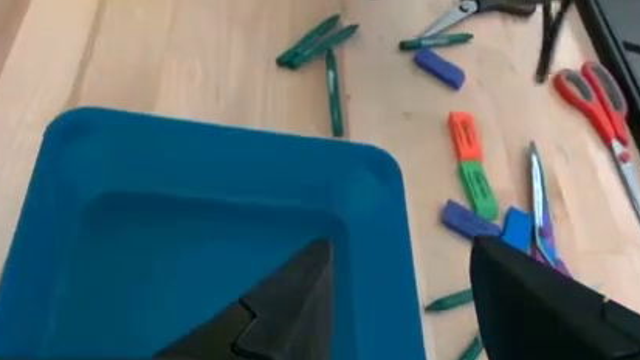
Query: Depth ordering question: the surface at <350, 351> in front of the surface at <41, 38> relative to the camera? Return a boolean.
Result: true
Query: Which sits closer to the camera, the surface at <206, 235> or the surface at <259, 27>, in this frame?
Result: surface at <206, 235>
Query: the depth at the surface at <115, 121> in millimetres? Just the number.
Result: 263
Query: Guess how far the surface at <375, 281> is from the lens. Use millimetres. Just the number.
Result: 295
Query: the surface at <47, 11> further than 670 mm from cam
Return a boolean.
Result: false
